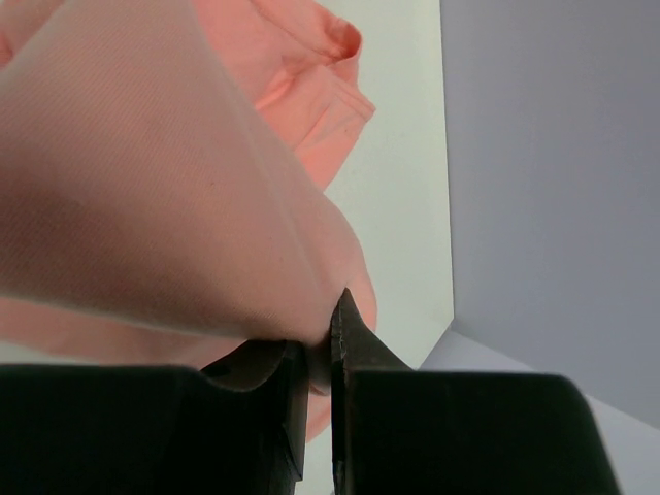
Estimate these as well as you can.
Input: Estimate depth: point x=112, y=289. A rough figure will do.
Output: About 11 cm
Input: Estimate depth: point x=359, y=130. A rough figure will do.
Output: About 30 cm
Input: Estimate depth: point x=602, y=336. A rough figure will do.
Output: About 49 cm
Input: Estimate depth: point x=599, y=253. A rough figure will do.
Output: About 42 cm
Input: Estimate depth: point x=42, y=159. A rough figure will do.
Output: About 11 cm
Input: Estimate depth: point x=13, y=208. A rough figure will do.
Output: About 10 cm
Input: How far does the camera sit from point x=485, y=208? A rough figure will do.
Output: About 50 cm
Input: If you stretched a string from point x=359, y=130 straight to point x=13, y=208, how long would it be? A rough figure will do.
Output: About 23 cm
